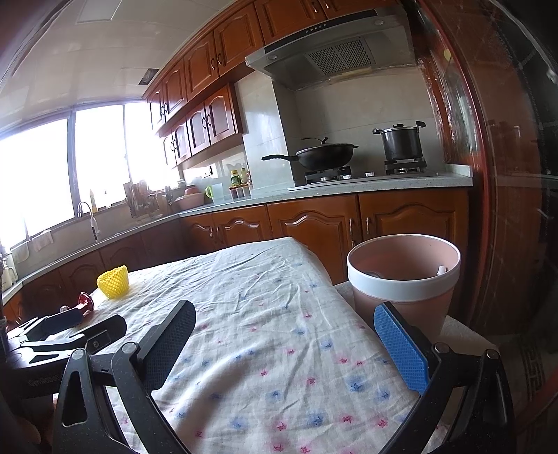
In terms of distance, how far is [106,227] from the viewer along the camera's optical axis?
137.6 centimetres

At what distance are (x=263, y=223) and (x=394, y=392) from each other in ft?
3.368

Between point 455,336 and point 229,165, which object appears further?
point 229,165

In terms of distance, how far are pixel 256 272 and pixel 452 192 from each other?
2.339ft

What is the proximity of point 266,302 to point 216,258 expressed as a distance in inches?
12.34

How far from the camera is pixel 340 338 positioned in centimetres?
20.3

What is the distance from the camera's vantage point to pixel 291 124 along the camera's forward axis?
1254 millimetres

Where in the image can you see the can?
[84, 302]

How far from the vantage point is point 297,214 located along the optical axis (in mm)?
980

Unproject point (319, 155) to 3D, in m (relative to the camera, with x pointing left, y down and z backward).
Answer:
(-0.185, -0.424, -1.026)

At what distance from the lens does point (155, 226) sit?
143.2cm

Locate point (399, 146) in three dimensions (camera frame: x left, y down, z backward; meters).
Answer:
(-0.540, -0.434, -0.829)

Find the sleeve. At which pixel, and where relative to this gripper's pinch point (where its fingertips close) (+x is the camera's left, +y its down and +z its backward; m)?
(113, 281), offset (0.434, 0.071, -0.284)

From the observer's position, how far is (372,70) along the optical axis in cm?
93.8

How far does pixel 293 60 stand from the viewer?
3.022 ft

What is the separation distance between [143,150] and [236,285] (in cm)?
232.4

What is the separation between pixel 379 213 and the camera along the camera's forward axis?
772 millimetres

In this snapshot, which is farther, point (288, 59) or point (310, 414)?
point (288, 59)

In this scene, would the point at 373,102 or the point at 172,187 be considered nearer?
the point at 373,102
